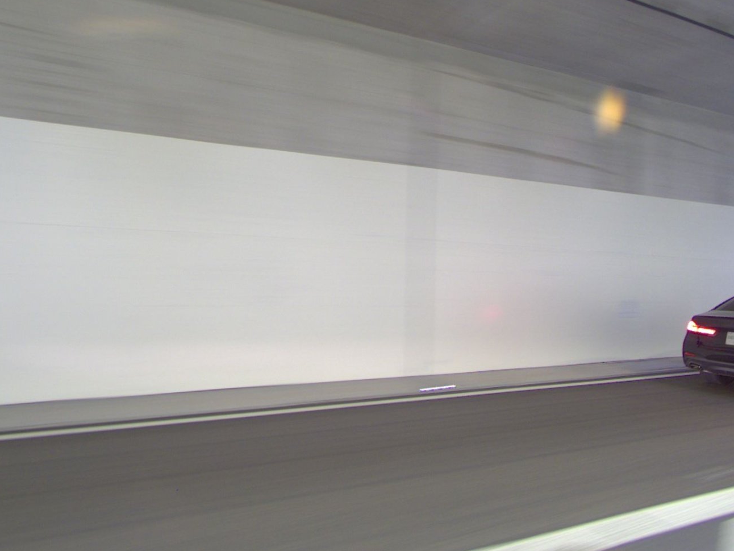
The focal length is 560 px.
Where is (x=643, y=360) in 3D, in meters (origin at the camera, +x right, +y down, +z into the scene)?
(5.07, 1.50, 10.81)

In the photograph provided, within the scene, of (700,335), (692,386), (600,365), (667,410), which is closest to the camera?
(667,410)

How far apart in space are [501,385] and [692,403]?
2.28m

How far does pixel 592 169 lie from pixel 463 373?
14.8ft

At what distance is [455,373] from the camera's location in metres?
8.84

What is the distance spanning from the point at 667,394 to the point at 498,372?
90.7 inches

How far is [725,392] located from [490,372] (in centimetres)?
311

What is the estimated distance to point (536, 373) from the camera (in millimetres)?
9029

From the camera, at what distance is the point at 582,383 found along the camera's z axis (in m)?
8.51

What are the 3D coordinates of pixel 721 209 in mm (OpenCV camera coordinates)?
(7521, -1349, 12627)

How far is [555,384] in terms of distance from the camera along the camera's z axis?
831 cm

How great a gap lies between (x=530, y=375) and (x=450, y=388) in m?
1.84

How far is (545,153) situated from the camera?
988 cm

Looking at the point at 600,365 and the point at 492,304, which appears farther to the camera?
the point at 600,365

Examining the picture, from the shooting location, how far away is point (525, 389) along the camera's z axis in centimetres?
794

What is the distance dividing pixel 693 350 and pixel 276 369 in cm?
542

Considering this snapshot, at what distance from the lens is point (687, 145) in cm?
1197

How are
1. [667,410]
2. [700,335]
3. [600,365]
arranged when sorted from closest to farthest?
[667,410] → [700,335] → [600,365]

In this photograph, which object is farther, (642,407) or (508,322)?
(508,322)

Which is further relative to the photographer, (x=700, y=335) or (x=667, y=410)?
(x=700, y=335)

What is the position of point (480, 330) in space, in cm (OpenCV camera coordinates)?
(178, 84, 909)

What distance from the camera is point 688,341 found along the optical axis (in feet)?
25.2

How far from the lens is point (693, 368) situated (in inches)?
302
